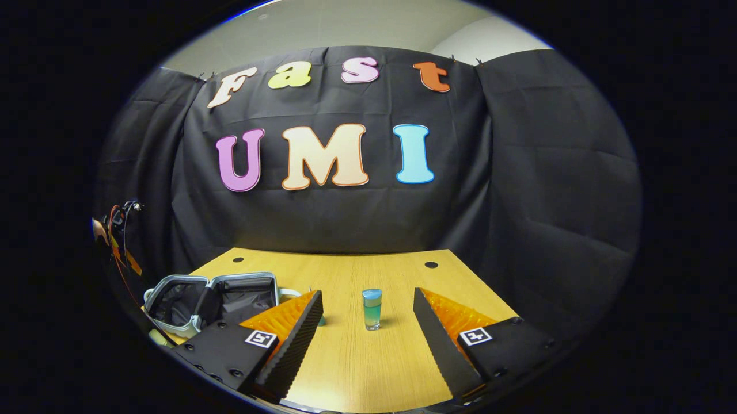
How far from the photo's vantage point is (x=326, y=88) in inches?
27.94

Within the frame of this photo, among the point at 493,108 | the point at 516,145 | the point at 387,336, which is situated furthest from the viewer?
the point at 493,108

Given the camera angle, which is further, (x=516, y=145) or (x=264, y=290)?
(x=516, y=145)

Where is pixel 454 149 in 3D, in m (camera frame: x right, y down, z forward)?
(0.443, -0.370, 0.814)

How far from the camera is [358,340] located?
1.092 feet

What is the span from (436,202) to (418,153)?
0.27 metres

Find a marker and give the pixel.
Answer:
[260, 338]

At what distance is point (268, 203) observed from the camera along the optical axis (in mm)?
769

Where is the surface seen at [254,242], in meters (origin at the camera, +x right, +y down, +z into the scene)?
(-0.594, 0.172, 0.830)

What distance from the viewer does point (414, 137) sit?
30.83 inches

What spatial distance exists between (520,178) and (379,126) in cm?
77.1

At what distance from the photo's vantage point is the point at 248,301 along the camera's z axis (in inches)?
16.09

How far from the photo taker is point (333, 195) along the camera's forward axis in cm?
78.4

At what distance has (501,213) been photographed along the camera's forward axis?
803 millimetres

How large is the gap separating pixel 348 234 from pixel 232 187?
63.8cm

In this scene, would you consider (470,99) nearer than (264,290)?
No

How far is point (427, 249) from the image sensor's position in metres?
0.88

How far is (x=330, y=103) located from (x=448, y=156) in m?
0.65
